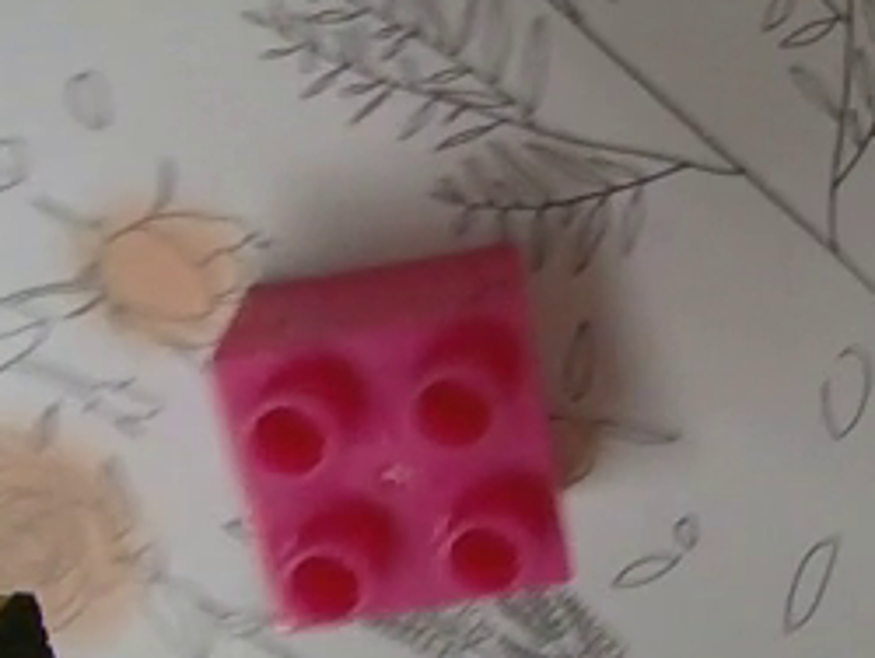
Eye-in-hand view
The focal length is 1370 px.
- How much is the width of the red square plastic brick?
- 0.031 m
